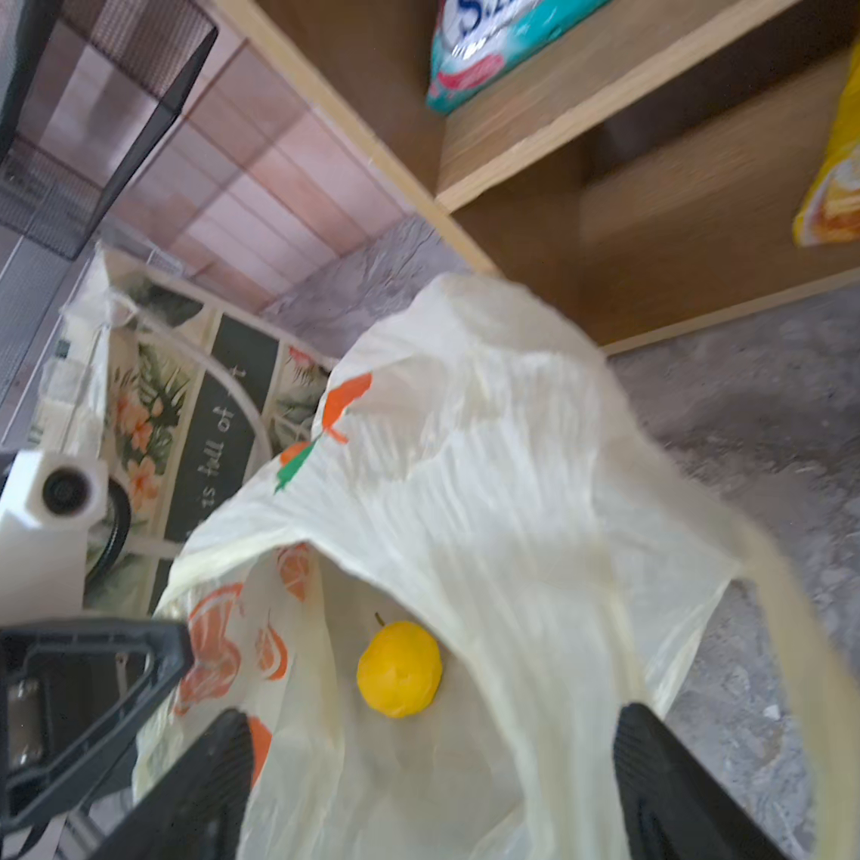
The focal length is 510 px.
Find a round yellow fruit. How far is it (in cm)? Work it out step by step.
Location: (401, 669)
Endpoints: (365, 652), (437, 688)
Span in the image = sqrt((437 - 365)^2 + (688 - 652)^2) = 80 px
Physical span ≈ 5.3 cm
Depth = focal length * physical span / span in the image = 510 * 5.3 / 80 = 33.8 cm
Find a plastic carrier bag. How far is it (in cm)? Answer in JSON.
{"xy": [457, 426], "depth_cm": 15.8}
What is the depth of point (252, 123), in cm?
59.4
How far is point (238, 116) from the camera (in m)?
0.587
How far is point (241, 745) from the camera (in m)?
0.089
